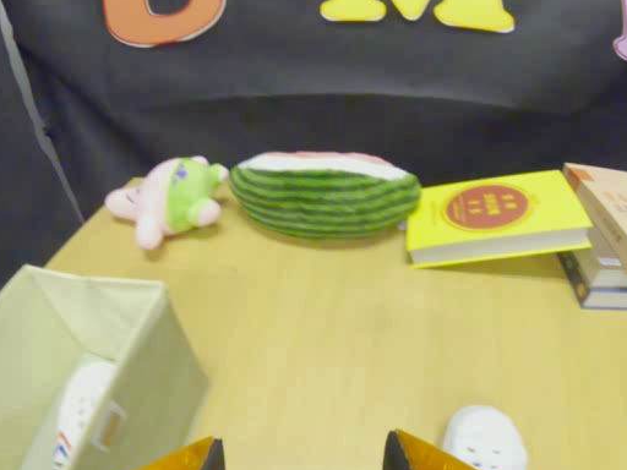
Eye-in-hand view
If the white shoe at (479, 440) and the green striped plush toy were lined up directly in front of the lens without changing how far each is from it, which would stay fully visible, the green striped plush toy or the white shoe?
The white shoe.
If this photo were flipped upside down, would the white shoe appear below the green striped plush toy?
No.
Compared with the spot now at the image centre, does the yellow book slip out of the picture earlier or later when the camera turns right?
Later.
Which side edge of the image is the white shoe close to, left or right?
Right.
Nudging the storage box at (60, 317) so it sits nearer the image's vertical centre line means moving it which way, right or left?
Right.
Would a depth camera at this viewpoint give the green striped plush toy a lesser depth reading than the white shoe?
No.
